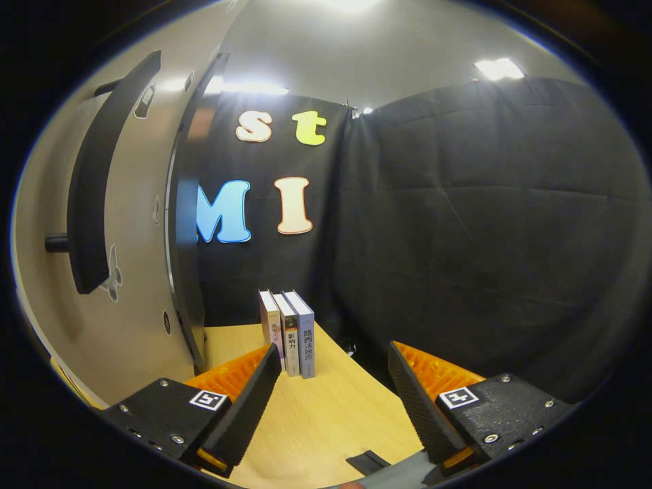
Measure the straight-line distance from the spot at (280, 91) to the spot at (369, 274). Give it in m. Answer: Roughly 1.265 metres in a straight line.
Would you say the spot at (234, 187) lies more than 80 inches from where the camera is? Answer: no
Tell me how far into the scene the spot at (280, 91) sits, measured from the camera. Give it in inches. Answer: It's about 37.9 inches away.
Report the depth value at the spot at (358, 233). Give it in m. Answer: Looks like 0.977 metres.
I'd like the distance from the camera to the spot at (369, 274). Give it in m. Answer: Estimated at 0.918 metres.
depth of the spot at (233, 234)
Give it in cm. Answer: The camera is 86.1 centimetres from the spot at (233, 234).
